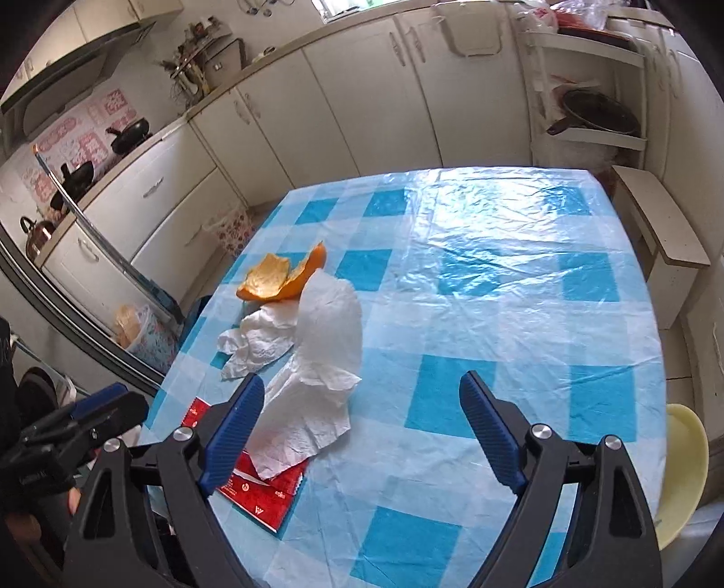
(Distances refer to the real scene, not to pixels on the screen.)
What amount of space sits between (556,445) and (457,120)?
1.06m

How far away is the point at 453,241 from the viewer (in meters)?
0.26

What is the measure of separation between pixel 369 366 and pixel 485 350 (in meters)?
0.09

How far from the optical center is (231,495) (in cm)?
17.0

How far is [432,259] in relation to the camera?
0.26 m

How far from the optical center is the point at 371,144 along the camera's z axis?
100.4cm

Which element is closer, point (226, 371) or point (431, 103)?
point (226, 371)

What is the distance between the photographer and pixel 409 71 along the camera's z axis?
2.290 feet

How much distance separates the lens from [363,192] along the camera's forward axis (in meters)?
0.38

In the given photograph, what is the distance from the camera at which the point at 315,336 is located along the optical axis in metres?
0.21

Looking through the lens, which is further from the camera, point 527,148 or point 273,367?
point 527,148

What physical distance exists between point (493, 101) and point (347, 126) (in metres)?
0.58

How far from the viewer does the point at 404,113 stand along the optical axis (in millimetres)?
847

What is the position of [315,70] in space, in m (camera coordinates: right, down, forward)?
(-0.180, -0.885, 0.768)

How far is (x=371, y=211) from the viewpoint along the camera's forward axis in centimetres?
34.2

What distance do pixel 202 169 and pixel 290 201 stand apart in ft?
3.83

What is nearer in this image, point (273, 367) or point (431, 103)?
point (273, 367)

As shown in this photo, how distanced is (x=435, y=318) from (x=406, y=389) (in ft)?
0.21

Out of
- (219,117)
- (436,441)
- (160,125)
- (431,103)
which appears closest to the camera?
(436,441)

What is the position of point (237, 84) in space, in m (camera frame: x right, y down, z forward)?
(-0.549, -0.959, 0.843)

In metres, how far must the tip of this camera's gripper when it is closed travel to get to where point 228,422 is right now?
0.07

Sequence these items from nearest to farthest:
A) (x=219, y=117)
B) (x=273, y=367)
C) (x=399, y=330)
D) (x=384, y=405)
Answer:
(x=384, y=405)
(x=399, y=330)
(x=273, y=367)
(x=219, y=117)

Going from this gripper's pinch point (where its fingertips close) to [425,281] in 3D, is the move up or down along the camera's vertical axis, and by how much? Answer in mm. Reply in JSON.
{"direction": "up", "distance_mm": 56}

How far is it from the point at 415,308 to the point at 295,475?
0.16 metres

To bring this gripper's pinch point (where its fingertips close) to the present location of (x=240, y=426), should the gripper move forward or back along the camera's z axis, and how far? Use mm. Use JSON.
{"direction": "back", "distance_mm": 43}

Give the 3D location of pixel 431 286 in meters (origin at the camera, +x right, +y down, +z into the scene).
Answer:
(0.060, -0.015, 0.239)

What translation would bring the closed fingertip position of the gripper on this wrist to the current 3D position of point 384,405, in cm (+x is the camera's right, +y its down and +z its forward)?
(1.4, 3.6, 6.0)
